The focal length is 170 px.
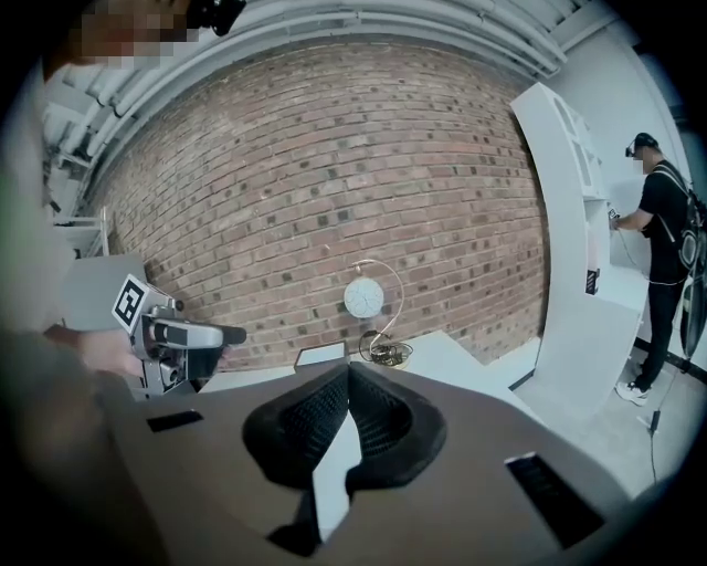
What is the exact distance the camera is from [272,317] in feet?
2.219

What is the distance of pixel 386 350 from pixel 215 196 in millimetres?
977

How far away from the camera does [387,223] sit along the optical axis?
2.074ft

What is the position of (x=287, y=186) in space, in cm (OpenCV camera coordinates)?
(-25.3, -37.2, 58.5)

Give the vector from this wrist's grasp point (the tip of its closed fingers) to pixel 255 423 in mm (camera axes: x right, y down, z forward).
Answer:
(-25, -5, -66)

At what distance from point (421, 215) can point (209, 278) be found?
0.977m

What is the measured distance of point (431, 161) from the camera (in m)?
0.591

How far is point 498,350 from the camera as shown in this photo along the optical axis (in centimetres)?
78.4

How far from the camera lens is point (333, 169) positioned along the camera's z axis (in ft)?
1.914

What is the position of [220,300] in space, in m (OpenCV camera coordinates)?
(-0.607, 0.092, 0.651)

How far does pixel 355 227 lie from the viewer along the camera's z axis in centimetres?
62.9

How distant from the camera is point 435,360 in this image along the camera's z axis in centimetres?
54.0

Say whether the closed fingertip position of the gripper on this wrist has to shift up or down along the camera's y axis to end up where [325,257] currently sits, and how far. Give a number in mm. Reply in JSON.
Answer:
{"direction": "up", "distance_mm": 144}

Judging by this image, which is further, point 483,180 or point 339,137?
point 483,180

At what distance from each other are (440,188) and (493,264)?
0.462 meters

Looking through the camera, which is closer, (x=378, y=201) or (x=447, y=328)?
(x=378, y=201)

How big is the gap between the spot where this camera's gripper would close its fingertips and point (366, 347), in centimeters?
65.5

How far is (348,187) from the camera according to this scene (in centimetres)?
60.0

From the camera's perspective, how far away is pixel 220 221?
1.939 feet

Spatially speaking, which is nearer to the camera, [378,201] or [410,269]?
[378,201]

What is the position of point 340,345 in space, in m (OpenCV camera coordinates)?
(-0.045, 0.269, 0.658)

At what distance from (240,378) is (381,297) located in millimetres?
799

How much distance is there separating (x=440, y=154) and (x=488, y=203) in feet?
1.100

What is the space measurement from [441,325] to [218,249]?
107.7 cm

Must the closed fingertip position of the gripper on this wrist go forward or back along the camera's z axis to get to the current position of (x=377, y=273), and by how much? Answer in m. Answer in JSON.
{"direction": "forward", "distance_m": 0.558}
